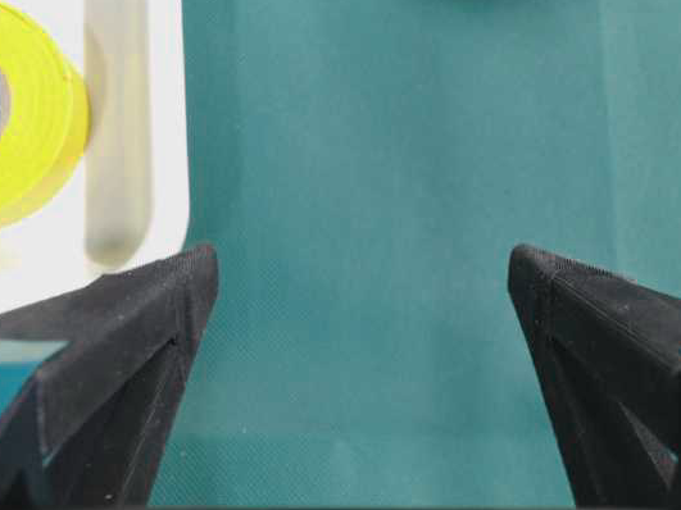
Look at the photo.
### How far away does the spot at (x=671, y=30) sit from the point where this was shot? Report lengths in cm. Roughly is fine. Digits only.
28

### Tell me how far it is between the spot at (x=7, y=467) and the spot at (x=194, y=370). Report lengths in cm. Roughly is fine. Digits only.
17

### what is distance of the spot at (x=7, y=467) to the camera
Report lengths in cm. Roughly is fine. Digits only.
9

